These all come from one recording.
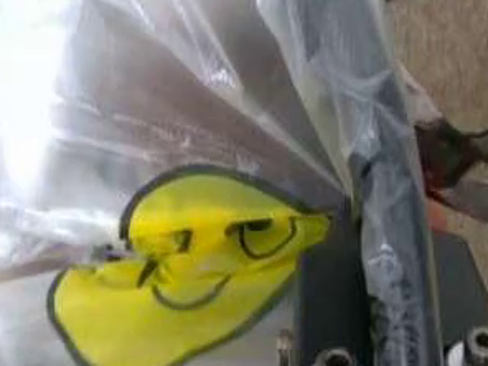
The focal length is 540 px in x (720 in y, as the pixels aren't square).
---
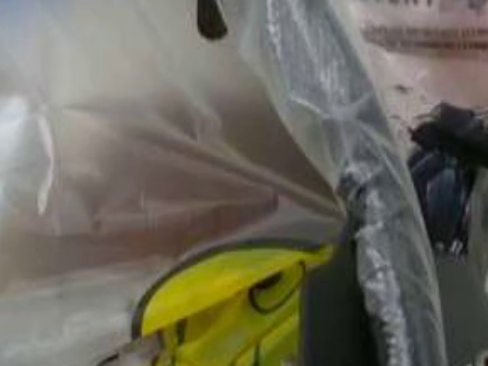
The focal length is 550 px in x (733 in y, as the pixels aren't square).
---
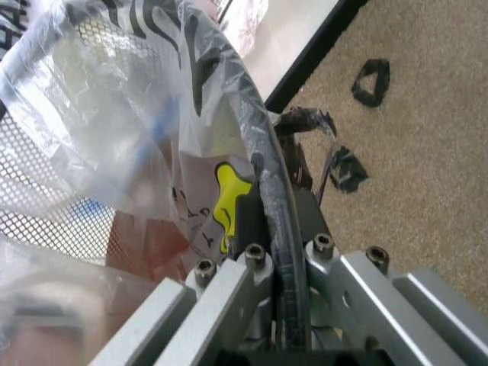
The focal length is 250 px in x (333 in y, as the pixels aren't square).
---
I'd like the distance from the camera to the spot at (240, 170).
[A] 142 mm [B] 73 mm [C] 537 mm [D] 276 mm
A
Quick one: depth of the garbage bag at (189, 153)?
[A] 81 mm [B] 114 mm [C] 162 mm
C
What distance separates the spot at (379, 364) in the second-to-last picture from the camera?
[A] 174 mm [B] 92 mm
B
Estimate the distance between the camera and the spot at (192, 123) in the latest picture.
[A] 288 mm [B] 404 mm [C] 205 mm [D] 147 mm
D
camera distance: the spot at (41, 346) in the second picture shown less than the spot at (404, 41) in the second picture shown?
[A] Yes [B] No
A
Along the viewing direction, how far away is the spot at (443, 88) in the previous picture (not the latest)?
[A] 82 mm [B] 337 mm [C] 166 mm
B
